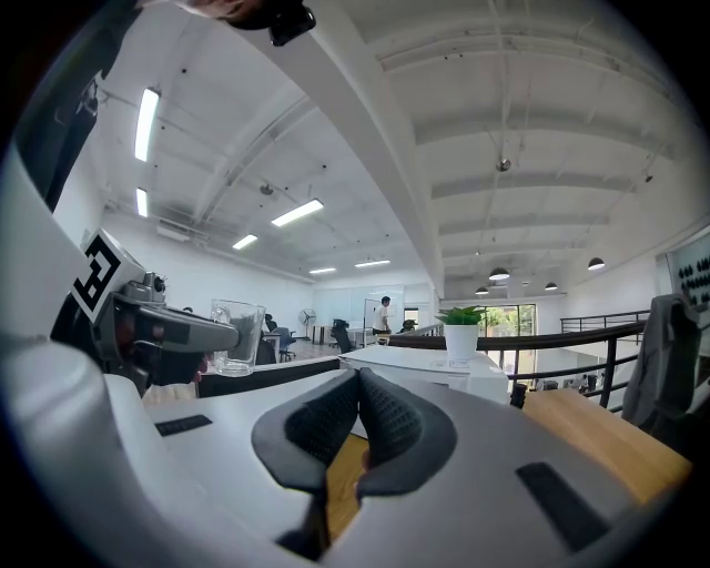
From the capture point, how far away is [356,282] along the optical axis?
634.8cm

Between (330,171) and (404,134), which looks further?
(330,171)

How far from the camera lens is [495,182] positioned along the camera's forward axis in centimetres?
248.1

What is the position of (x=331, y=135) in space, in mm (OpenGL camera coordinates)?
(-421, 2319, -2097)

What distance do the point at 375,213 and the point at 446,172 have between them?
1.915m

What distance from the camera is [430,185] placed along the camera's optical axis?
9.986 ft

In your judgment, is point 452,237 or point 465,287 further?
point 465,287

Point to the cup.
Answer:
[249, 343]

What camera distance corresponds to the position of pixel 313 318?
6468 mm

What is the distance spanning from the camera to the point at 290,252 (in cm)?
620.5

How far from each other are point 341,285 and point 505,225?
222.59 inches

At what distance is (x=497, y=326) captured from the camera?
4831mm

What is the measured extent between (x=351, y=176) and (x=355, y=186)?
28.6 cm

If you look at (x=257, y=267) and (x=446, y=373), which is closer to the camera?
(x=446, y=373)

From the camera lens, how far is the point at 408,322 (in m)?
2.987

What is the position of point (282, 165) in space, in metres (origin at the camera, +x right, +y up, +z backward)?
(-1.423, 2.230, -2.611)

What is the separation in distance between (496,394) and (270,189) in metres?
3.132

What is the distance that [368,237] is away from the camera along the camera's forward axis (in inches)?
206.51
